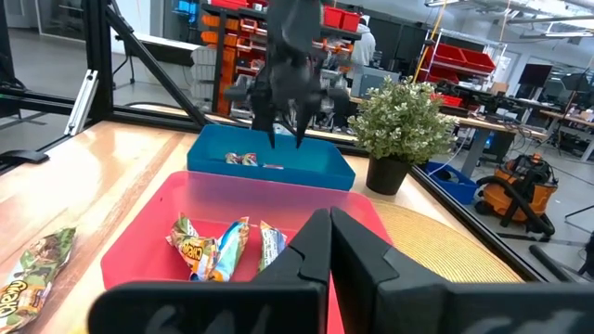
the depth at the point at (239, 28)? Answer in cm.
252.9 centimeters.
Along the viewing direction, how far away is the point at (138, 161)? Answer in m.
0.517 meters.
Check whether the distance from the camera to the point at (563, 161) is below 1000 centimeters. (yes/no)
Yes.
